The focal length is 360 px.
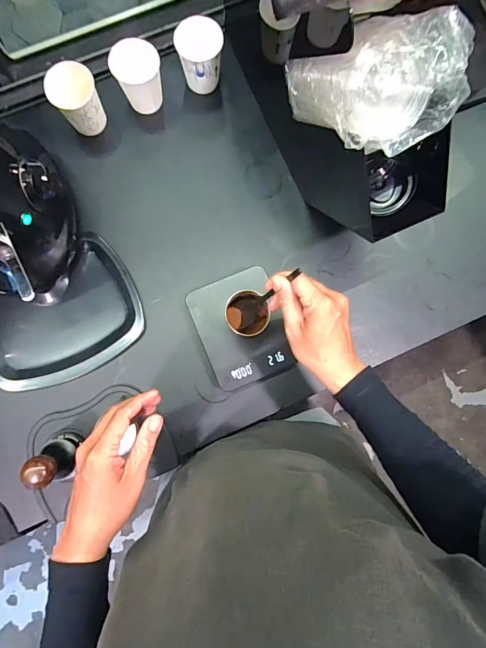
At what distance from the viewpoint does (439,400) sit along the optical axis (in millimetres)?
1479

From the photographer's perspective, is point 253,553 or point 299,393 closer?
point 253,553

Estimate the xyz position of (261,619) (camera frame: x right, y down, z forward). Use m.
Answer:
(0.010, 0.167, 0.206)

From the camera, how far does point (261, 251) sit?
22.80 inches

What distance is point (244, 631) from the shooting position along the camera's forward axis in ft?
0.670

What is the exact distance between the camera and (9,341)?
557 millimetres

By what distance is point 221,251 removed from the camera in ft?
1.894

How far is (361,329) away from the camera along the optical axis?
1.880 ft

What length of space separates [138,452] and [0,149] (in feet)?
1.337

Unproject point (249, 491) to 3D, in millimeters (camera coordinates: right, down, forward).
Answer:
(6, 156, 339)

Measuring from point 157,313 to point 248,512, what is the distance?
33.7 centimetres

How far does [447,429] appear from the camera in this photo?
1.471m

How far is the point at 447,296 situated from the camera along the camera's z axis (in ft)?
1.890

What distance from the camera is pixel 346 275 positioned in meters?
0.570

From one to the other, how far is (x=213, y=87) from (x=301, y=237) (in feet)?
0.912

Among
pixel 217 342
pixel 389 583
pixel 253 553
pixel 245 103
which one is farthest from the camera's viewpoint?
pixel 245 103

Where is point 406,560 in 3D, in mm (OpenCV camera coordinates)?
(97, 140, 215)

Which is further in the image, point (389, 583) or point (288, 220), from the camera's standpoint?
point (288, 220)

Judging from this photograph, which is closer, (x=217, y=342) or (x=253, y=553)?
(x=253, y=553)

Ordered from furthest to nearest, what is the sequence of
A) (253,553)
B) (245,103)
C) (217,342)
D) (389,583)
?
(245,103) > (217,342) > (253,553) > (389,583)

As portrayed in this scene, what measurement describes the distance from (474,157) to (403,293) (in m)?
0.265

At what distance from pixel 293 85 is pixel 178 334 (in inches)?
14.50

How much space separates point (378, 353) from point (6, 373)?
0.565 meters
